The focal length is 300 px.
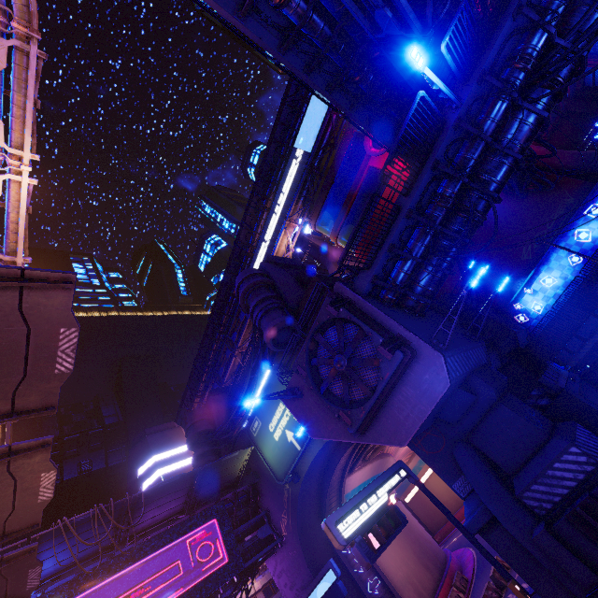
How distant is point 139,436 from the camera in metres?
52.0

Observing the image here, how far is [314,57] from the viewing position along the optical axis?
13.1 metres

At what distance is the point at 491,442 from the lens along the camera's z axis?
12000mm

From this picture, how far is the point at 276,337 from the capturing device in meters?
20.2

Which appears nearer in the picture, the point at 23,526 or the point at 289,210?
the point at 23,526

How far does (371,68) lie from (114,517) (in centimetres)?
2687

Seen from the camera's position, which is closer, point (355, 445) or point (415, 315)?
point (415, 315)

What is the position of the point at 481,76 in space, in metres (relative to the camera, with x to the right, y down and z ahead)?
(6.34, -7.74, 10.38)

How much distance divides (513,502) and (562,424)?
3.66m

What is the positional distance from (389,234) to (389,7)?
816 centimetres

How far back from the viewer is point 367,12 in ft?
37.2

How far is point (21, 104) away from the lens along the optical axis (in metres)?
12.3

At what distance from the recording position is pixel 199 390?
2328 inches

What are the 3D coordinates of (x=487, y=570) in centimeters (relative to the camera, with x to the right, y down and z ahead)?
(1493, 2152, 2370)

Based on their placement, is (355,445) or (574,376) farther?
(355,445)

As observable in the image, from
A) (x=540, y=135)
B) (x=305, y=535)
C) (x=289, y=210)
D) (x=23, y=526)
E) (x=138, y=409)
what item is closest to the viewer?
(x=23, y=526)

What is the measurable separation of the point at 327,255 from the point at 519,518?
149 ft

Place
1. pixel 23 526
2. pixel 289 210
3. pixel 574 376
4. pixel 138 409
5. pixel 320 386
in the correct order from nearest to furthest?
pixel 23 526, pixel 320 386, pixel 574 376, pixel 289 210, pixel 138 409

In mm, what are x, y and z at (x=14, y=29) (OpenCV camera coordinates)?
(-10779, -10213, 11328)

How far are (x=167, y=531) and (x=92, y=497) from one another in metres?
66.0

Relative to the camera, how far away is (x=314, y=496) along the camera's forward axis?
2352 centimetres

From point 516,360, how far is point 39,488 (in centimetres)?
2095

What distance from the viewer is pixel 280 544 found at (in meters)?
22.6
